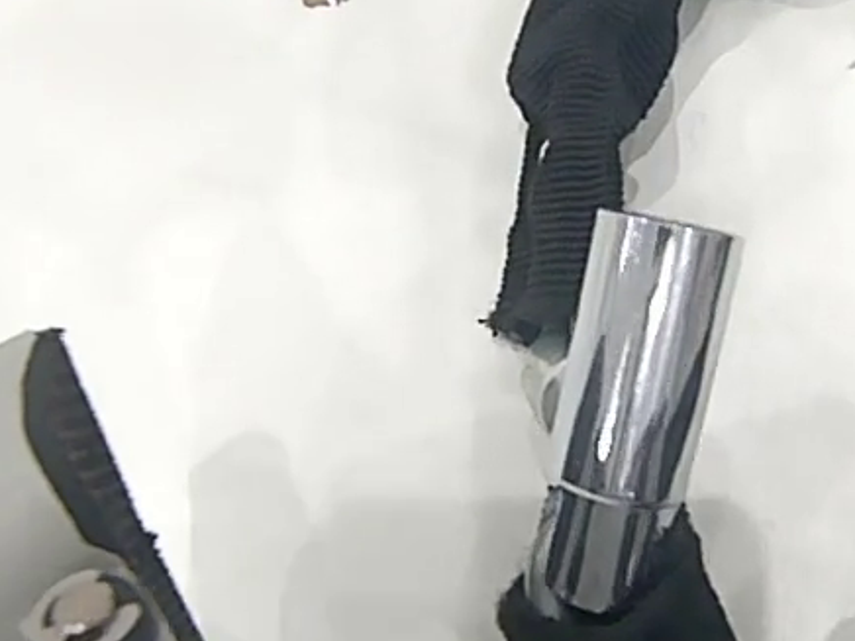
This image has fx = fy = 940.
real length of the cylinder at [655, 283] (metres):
0.047
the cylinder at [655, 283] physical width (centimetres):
1.7
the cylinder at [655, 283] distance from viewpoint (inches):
4.3
